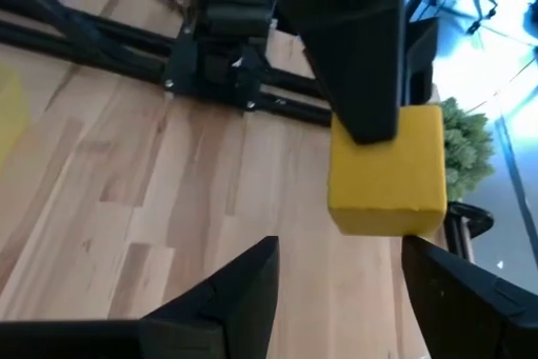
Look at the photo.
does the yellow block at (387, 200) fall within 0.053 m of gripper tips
yes
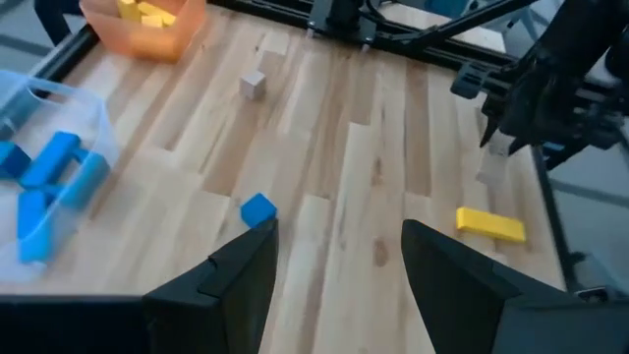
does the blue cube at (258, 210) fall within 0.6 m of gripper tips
yes
